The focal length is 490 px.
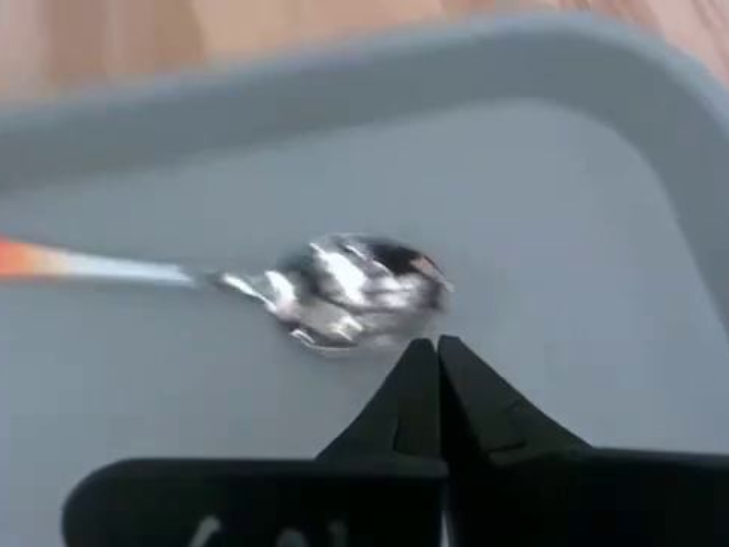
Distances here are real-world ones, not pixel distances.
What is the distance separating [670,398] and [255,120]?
0.529 ft

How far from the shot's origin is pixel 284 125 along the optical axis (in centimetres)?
17.6

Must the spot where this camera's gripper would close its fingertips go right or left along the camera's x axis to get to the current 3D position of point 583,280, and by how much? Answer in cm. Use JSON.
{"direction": "right", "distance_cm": 5.6}

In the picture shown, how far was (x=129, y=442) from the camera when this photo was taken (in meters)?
0.145

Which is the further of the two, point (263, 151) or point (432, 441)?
point (263, 151)

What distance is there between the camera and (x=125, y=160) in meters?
0.177

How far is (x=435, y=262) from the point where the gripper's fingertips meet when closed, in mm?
54

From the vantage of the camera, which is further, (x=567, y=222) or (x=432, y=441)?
(x=567, y=222)

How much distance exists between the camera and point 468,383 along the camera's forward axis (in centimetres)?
7.9

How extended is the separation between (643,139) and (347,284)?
0.355 ft

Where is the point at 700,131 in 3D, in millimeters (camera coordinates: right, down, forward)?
(103, -43, 143)

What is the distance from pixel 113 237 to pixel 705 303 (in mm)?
193

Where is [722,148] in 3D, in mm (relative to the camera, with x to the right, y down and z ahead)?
(106, -37, 140)

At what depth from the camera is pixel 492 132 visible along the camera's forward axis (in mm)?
171

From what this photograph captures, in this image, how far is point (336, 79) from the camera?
168 millimetres

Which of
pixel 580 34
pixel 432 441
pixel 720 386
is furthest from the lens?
pixel 580 34

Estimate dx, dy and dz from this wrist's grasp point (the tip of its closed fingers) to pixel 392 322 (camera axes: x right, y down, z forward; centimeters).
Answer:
(-0.5, -0.4, 3.6)

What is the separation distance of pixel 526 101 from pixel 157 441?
16.6 cm

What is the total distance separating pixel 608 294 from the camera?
150 millimetres

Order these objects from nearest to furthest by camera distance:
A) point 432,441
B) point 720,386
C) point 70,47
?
point 432,441
point 720,386
point 70,47

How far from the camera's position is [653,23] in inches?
7.23

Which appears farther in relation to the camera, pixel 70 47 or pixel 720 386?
pixel 70 47

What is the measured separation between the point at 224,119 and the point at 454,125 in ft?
0.269

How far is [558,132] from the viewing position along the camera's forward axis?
0.169 m

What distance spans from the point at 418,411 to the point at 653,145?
0.443ft

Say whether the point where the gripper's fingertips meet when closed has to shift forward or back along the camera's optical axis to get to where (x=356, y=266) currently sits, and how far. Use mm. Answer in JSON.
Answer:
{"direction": "forward", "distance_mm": 37}

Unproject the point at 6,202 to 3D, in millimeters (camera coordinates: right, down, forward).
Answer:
(-129, -25, 177)
